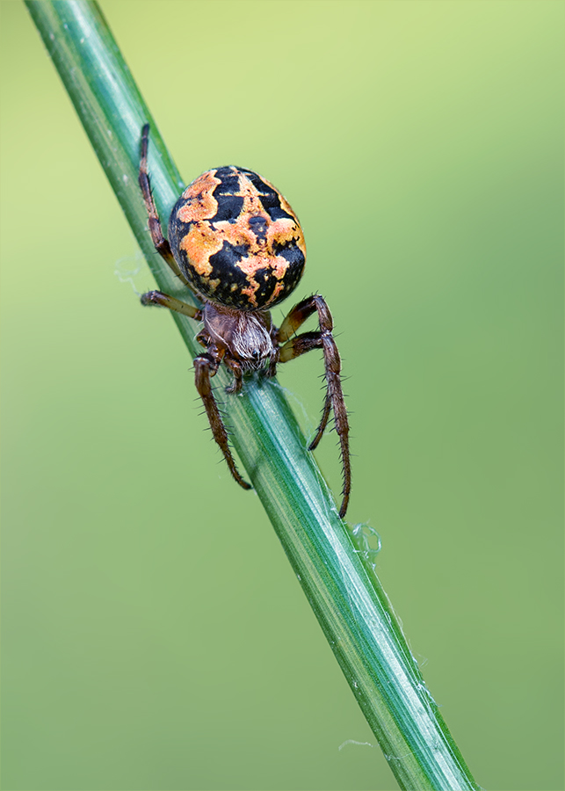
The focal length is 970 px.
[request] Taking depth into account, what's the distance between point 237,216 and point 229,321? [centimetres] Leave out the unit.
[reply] 0.6
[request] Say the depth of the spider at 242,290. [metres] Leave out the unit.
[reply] 0.043
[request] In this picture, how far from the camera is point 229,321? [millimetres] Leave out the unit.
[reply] 45
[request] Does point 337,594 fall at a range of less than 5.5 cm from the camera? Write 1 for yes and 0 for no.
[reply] 1
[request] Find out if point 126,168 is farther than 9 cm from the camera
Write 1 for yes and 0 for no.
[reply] 0
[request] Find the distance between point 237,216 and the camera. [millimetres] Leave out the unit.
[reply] 41
